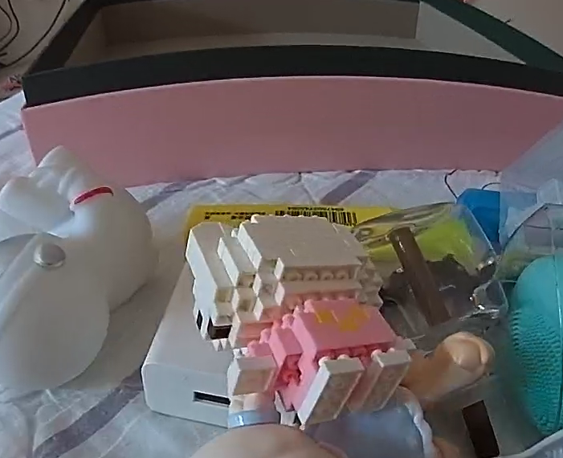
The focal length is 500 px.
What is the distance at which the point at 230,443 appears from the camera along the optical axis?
0.273 feet

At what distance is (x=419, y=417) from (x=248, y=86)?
0.477 feet

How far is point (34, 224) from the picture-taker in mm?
131

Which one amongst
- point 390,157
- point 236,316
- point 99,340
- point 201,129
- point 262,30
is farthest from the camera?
point 262,30

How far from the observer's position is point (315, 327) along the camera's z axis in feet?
0.301

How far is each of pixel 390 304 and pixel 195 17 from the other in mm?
334

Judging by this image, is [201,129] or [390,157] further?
[390,157]

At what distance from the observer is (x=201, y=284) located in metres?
0.101

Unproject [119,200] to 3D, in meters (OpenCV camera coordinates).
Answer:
(-0.047, -0.010, 0.141)

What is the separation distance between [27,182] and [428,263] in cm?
12.3

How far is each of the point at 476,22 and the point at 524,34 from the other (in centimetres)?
5.8

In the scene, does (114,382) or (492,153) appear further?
(492,153)

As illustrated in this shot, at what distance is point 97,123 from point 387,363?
0.155 meters

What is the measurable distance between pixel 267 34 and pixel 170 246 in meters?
0.285

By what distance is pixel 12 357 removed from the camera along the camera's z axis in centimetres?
10.7

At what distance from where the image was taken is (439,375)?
10.2 centimetres

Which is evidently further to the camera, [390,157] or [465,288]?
[390,157]

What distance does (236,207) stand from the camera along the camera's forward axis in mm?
182

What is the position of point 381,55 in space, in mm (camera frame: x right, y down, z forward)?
(43, -75, 199)

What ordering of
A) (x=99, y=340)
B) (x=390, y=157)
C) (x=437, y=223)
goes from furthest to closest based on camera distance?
(x=390, y=157) > (x=437, y=223) > (x=99, y=340)

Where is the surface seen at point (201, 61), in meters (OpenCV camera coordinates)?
(-0.030, -0.068, 0.188)

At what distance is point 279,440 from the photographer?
8.3 centimetres

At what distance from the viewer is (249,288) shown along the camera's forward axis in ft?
0.321
